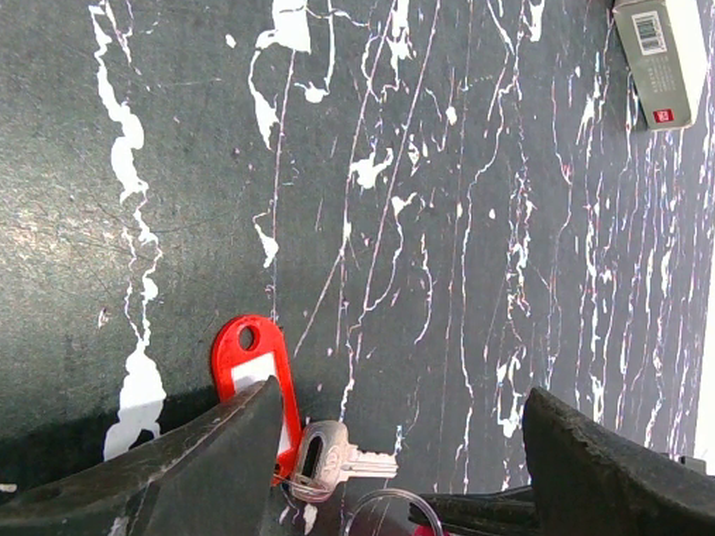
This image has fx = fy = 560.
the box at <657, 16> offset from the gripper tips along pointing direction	0.28 m.
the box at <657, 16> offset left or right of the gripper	Right 0.15 m.
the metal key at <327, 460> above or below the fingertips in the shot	Below.
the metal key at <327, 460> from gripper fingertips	0.03 m.
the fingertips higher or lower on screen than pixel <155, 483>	Higher.
